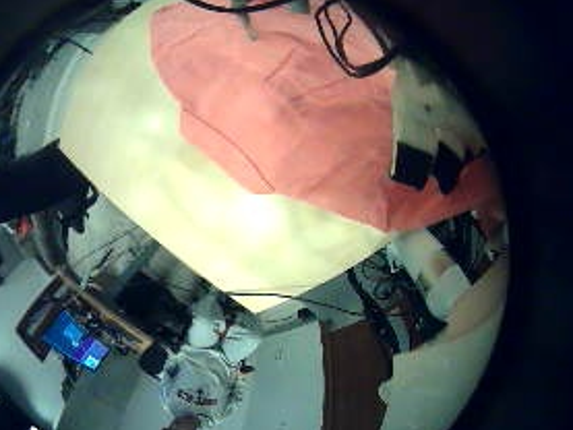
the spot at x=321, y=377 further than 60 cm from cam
yes

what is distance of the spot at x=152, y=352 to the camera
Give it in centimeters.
I'd estimate 64.1 cm.

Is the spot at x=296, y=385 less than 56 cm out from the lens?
no

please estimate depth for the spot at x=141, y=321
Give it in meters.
It's about 0.899 m away.

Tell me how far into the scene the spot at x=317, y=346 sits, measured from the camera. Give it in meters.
Roughly 1.227 m.

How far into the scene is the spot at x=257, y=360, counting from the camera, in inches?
Around 50.8 in.

